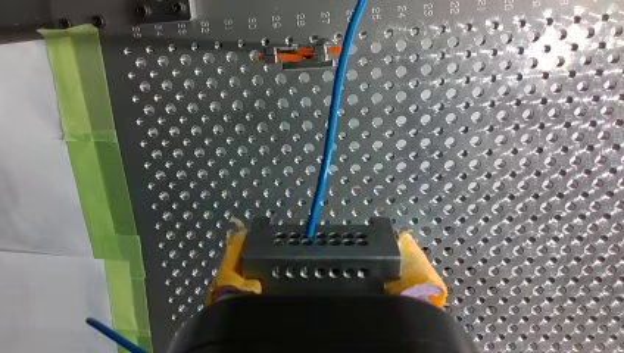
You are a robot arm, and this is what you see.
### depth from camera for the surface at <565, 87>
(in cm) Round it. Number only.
35

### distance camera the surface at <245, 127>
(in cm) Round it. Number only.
39

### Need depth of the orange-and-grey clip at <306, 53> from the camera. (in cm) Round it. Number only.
21

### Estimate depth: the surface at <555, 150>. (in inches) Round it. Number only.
14

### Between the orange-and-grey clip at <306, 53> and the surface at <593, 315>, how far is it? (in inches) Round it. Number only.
15

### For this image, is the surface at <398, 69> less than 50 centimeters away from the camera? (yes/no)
yes

